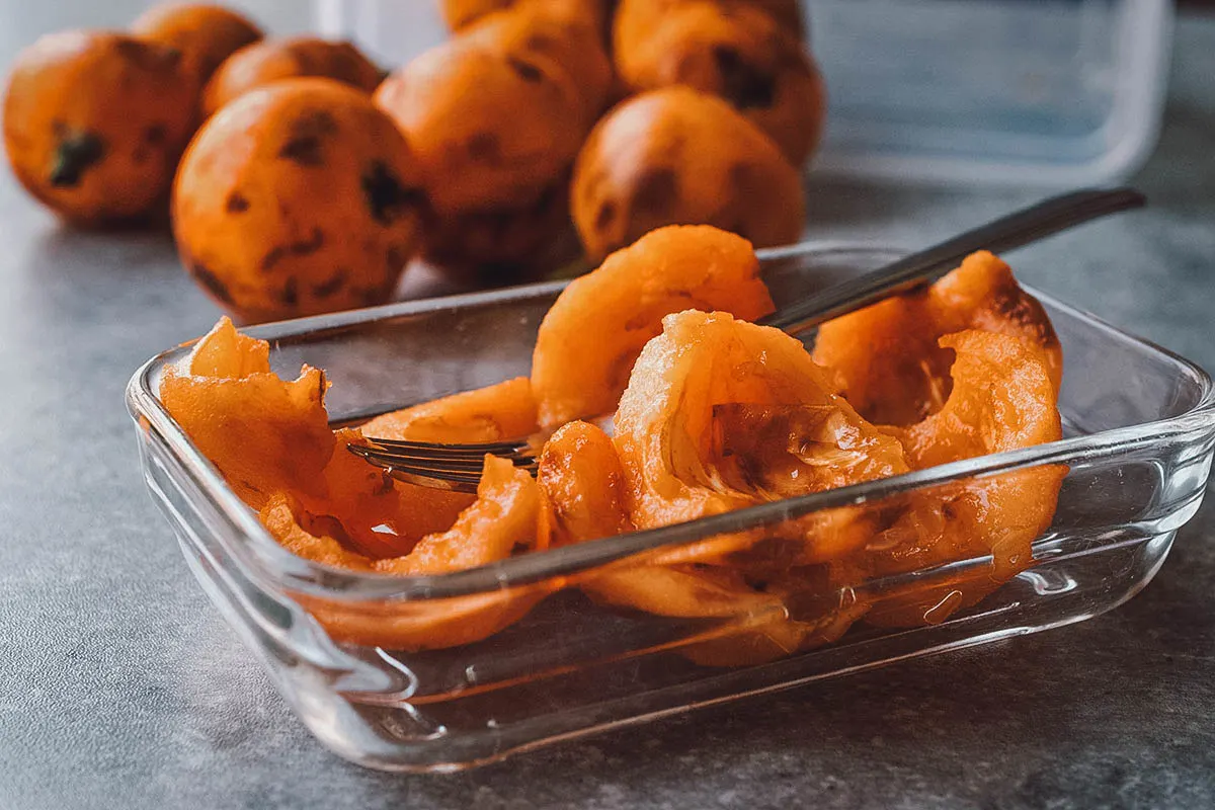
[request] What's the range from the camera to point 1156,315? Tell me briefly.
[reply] Somewhere near 23.4 inches.
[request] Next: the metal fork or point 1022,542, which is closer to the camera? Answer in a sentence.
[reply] Point 1022,542 is closer to the camera.
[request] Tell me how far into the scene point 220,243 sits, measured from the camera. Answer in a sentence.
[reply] I'd estimate 20.3 inches.
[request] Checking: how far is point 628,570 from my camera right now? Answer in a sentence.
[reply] It's about 12.8 inches away.
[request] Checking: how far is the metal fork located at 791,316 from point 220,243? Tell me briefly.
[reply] Straight line: 6.3 inches.
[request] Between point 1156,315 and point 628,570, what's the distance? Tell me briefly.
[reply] Straight line: 12.3 inches.
